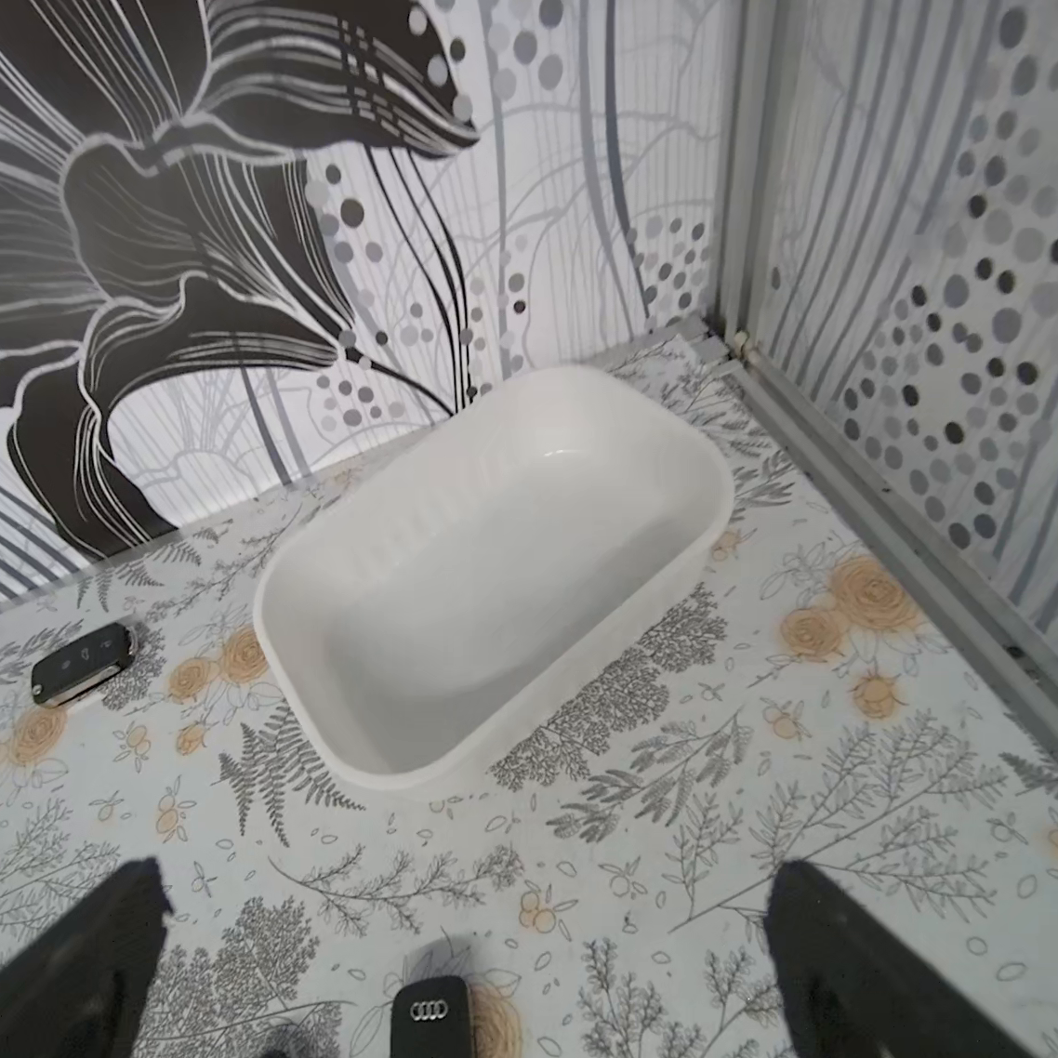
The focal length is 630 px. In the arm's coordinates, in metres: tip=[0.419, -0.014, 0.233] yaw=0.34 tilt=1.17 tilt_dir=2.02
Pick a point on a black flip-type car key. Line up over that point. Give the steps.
Black flip-type car key: at (432, 1006)
Where the gripper would land: (592, 1025)
Gap right in the picture: about -0.063 m
Gap up in the picture: about 0.005 m
Picture right, in the arm's axes = (cos(yaw), sin(yaw)) = (cos(0.34), sin(0.34)) = (0.943, 0.333)
Picture up, in the arm's axes = (-sin(yaw), cos(yaw)) = (-0.333, 0.943)
Move = gap right * picture right + gap up * picture up = -0.063 * (0.943, 0.333) + 0.005 * (-0.333, 0.943) = (-0.061, -0.016) m
Target = tip + move = (0.419, -0.014) + (-0.061, -0.016) = (0.358, -0.030) m
Length of the move = sqrt((-0.061)^2 + (-0.016)^2) = 0.063 m
Lined up before the move (within 0.02 m)? 0.063 >= 0.02, so no
